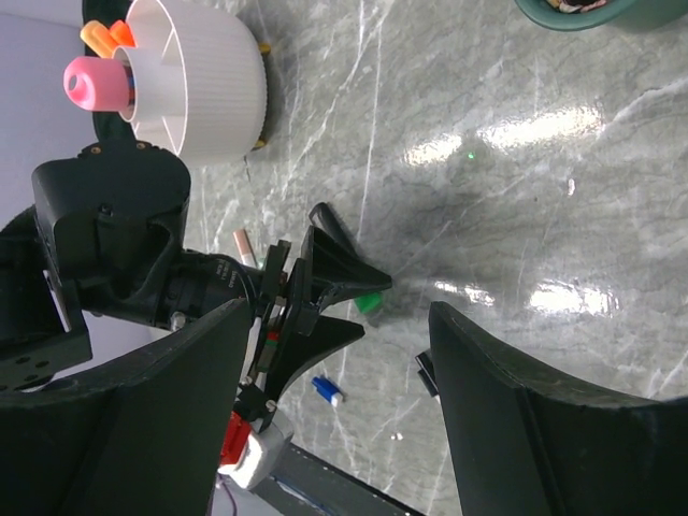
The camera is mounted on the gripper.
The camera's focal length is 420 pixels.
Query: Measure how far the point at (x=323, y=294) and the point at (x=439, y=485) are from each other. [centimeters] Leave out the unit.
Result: 22.1
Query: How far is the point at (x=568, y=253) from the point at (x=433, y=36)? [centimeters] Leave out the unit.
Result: 16.4
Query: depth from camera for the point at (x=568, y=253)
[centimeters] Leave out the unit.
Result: 24.5
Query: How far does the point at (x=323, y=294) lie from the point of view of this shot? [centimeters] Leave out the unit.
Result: 26.0
